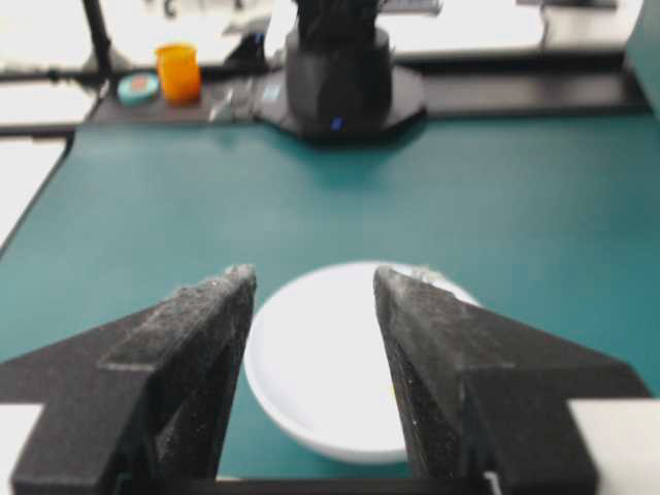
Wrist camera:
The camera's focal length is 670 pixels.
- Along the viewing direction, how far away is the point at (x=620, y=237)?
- ~0.598 meters
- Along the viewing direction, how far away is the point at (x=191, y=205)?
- ~0.663 meters
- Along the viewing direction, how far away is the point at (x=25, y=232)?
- ~0.631 meters
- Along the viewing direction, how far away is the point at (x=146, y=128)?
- ~0.806 meters
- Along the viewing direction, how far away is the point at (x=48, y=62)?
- ~0.966 meters
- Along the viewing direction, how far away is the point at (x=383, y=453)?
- ~0.348 meters
